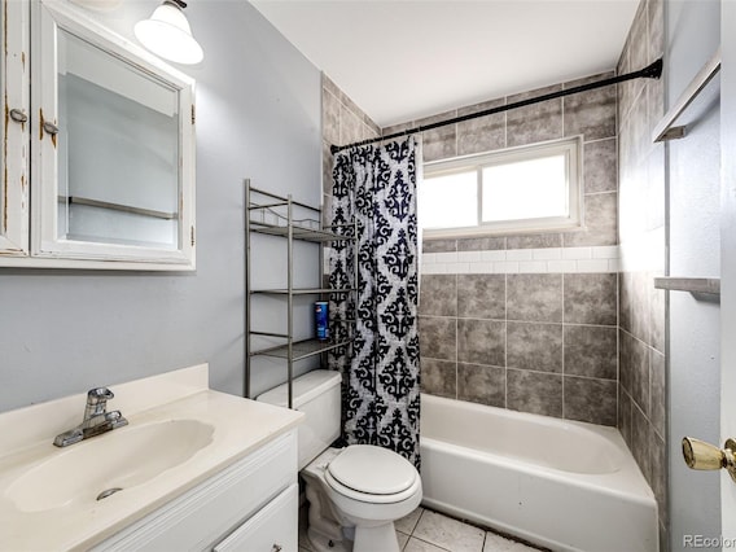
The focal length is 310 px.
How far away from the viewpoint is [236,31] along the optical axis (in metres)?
1.35

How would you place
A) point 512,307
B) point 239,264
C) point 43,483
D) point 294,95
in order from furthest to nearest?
point 512,307 → point 294,95 → point 239,264 → point 43,483

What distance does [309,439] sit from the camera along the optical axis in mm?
1449

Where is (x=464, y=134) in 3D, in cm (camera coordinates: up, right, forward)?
(104, 70, 232)

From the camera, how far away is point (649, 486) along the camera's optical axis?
1.41 meters

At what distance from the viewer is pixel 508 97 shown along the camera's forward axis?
222 centimetres

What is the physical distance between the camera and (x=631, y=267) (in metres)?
1.69

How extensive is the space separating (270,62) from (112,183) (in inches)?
41.1

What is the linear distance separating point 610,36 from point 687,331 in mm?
1592

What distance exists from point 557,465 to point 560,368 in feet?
1.88

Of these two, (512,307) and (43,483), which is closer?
(43,483)

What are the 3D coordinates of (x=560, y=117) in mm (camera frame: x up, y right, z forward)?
(1014, 1220, 2056)

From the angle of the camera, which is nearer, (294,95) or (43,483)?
(43,483)

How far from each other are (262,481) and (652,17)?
229cm

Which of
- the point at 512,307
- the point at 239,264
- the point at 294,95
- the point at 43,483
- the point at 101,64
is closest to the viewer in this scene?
the point at 43,483

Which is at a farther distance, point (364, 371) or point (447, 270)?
point (447, 270)

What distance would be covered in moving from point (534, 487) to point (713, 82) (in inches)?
64.9

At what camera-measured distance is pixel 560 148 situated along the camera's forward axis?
2113mm

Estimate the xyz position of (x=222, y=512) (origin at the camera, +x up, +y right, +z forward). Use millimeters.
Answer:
(-563, -349, 723)

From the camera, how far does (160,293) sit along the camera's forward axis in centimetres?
104

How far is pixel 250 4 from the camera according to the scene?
1423 mm

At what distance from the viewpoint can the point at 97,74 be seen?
34.5 inches

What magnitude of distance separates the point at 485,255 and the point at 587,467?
4.46 feet
